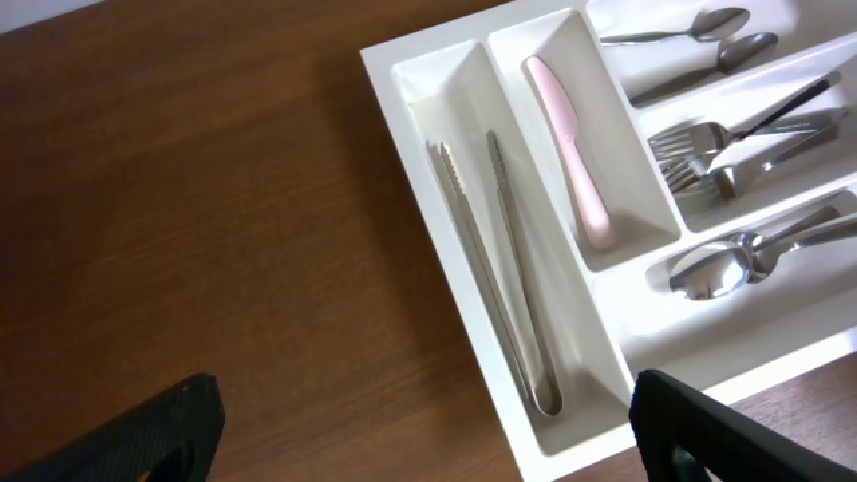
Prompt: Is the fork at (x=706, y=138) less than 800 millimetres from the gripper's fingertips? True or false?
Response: True

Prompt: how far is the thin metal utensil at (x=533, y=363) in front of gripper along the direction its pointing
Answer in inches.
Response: 7.6 inches

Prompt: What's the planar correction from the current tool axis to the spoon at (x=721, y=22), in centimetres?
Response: Right: 25.9 centimetres, up: 7.9 centimetres

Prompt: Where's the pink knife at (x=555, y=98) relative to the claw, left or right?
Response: Right

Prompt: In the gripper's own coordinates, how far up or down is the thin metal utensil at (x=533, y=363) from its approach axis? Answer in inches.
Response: Down: 6.4 inches

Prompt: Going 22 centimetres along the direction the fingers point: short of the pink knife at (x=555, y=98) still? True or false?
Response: True

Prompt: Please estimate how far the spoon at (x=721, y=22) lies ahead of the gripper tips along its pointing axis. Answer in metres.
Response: 0.359 metres

